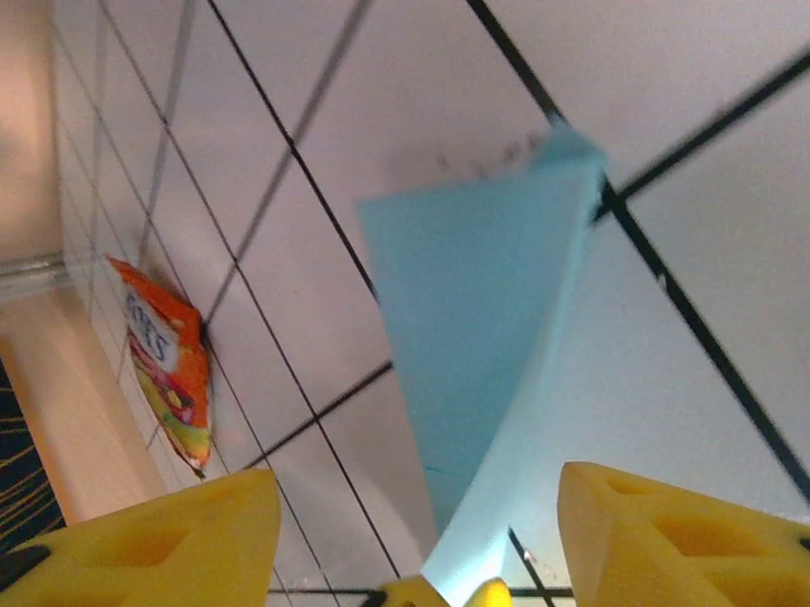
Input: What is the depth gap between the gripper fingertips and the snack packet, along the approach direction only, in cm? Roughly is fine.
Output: For the fingertips to be even with the snack packet, the arm must advance 23 cm.
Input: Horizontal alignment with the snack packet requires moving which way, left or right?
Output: To center on the snack packet, the arm must translate left.
